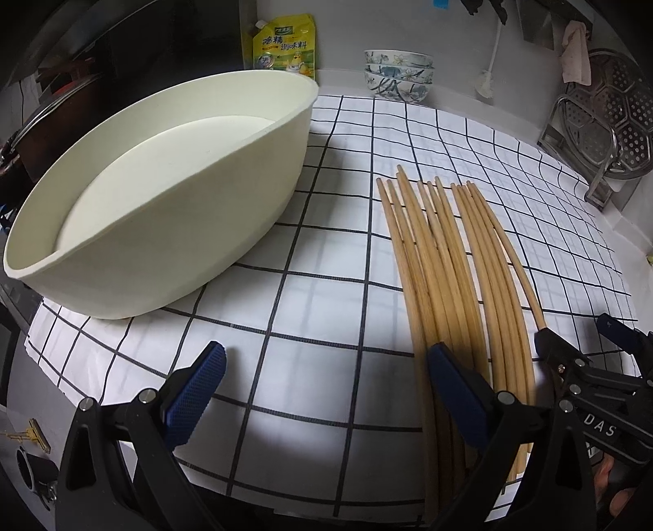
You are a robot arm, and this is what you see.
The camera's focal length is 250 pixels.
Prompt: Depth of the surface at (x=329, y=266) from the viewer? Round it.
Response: 15 centimeters

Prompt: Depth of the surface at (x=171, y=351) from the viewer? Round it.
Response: 11 centimeters

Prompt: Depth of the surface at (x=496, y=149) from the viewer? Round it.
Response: 27 centimeters

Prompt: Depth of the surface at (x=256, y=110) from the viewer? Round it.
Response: 23 centimeters

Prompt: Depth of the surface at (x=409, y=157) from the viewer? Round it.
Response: 23 centimeters

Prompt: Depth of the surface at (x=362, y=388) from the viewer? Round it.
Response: 11 centimeters

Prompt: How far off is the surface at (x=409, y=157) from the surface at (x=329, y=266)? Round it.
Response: 17 centimeters

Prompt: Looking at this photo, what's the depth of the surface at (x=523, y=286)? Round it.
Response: 14 centimeters

